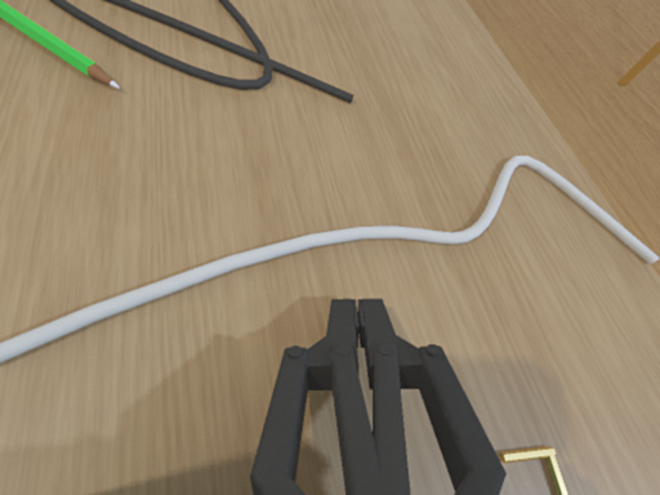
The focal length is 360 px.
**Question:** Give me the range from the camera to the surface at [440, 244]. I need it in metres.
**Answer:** 0.183 m from the camera.

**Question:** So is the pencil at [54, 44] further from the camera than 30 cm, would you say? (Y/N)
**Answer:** N

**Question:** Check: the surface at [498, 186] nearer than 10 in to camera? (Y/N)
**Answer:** Y

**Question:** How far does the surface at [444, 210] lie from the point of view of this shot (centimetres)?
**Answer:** Roughly 19.5 cm from the viewpoint.

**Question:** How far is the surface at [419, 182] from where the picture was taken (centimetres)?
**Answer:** 20.2 cm from the camera.

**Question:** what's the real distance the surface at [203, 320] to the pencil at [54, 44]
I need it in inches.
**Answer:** approx 6.6 in

